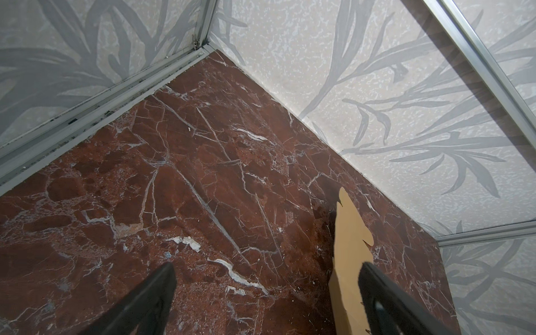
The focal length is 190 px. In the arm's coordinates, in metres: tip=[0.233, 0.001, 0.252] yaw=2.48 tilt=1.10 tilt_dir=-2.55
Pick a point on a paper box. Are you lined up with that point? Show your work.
Paper box: pixel (347, 237)
Spot straight below the gripper: (174, 285)
Offset right in the image ≈ 0.382 m
Offset up in the image ≈ 0.096 m
Image right, in the arm's axes = (cos(yaw), sin(yaw)) = (cos(2.48), sin(2.48)) = (-0.789, 0.614)
Image up, in the arm's axes = (-sin(yaw), cos(yaw)) = (-0.614, -0.789)
Move = offset right * image right + offset up * image up = 0.382 * (-0.789, 0.614) + 0.096 * (-0.614, -0.789) = (-0.360, 0.159) m
Goal = tip + move = (0.233, 0.001) + (-0.360, 0.159) = (-0.127, 0.160) m
Length of the move = sqrt((-0.360)^2 + 0.159^2) = 0.394 m
Lined up (within 0.02 m)? 0.394 >= 0.02, so no
